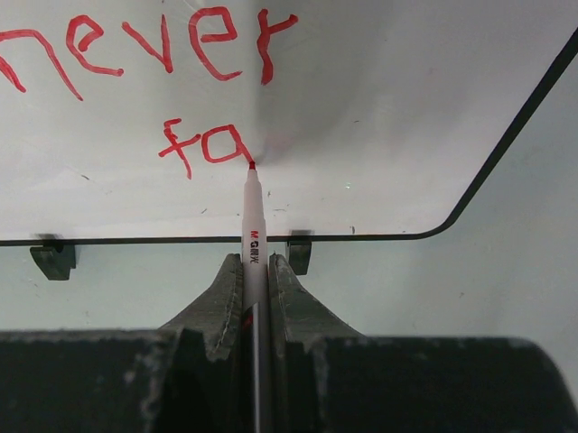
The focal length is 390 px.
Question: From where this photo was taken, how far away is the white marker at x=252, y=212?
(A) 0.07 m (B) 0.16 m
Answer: B

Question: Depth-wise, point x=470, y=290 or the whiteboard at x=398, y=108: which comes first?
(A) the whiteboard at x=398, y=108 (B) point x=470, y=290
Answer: A

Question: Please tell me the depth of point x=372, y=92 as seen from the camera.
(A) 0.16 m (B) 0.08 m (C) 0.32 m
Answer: A

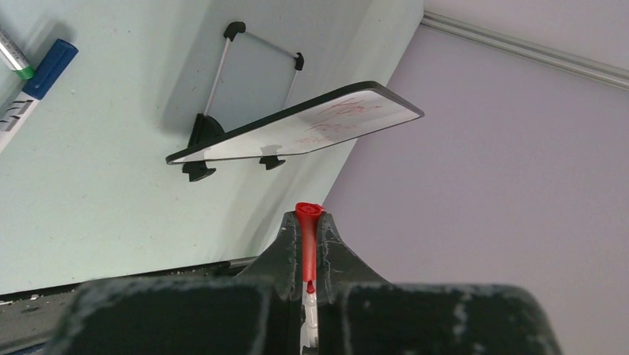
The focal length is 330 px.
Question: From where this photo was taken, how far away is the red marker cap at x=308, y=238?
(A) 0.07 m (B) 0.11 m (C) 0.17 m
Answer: B

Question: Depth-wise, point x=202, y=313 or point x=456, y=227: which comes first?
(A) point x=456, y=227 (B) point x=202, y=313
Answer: B

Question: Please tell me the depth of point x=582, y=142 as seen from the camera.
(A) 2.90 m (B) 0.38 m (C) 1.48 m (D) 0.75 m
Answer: D

